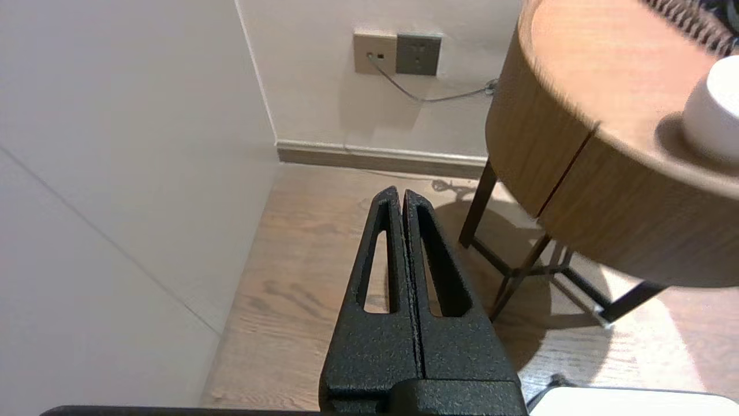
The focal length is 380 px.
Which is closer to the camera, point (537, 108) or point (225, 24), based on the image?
point (537, 108)

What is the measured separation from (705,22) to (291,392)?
0.862 metres

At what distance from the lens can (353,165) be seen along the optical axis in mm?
1039

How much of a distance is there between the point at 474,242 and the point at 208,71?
66.3 cm

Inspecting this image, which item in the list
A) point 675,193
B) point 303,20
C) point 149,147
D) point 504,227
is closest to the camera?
point 675,193

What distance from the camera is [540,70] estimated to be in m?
0.376

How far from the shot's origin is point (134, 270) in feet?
1.735

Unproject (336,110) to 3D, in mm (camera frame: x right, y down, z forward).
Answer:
(-77, -245, 891)

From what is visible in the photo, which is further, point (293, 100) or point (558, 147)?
point (293, 100)

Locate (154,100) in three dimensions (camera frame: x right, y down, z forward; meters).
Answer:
(-0.301, -0.160, 0.524)

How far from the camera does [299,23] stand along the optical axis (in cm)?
71.8

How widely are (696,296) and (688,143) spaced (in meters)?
0.748

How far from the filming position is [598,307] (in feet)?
2.747

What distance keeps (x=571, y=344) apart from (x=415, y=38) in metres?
0.705

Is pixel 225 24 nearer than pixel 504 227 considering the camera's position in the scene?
Yes

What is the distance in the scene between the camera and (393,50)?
735mm

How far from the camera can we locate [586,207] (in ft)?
1.280

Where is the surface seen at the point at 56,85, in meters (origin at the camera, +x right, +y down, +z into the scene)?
(-0.319, -0.132, 0.380)

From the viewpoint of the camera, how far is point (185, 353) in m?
0.682

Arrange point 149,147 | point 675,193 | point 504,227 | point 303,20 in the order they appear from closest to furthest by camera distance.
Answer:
point 675,193 < point 149,147 < point 303,20 < point 504,227

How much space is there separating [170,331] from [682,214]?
0.711 m

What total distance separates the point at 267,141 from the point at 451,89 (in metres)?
0.462

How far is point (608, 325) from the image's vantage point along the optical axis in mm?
814
